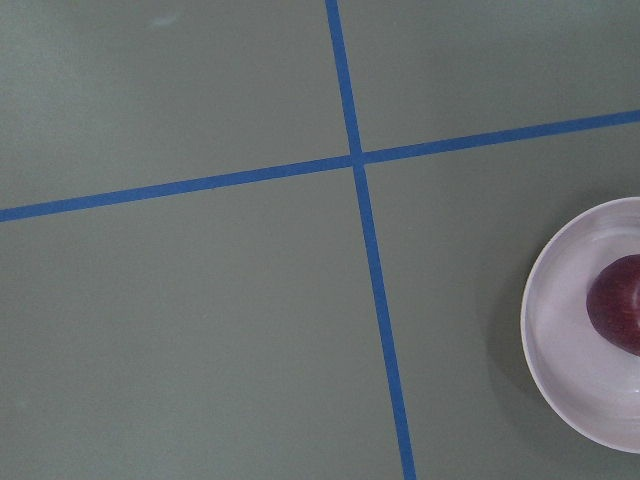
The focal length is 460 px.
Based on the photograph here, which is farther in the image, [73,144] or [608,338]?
[73,144]

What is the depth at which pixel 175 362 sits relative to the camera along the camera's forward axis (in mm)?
382

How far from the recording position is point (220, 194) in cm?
38.8

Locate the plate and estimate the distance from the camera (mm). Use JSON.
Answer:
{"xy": [560, 330], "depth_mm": 379}

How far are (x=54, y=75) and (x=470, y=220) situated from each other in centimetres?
37.1

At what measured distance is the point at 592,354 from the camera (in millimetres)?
379

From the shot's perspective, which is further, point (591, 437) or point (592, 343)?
point (592, 343)

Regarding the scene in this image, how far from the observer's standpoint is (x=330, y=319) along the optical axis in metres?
0.38

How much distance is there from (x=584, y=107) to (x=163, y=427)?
443 millimetres

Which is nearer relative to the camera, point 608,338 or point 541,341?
point 608,338

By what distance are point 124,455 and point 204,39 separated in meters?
0.35

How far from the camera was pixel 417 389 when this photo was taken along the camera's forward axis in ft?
1.26

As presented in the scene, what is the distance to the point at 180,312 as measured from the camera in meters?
0.38

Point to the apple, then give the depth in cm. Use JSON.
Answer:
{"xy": [620, 313], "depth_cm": 33.3}

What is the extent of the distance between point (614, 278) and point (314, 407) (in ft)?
0.83

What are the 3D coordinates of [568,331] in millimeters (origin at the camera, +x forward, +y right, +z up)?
(379, 203, -73)

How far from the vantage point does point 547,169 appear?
39.1cm

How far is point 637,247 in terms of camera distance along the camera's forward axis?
38.0 centimetres

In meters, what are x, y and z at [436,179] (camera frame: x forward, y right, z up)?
(0.390, 0.098, 0.053)
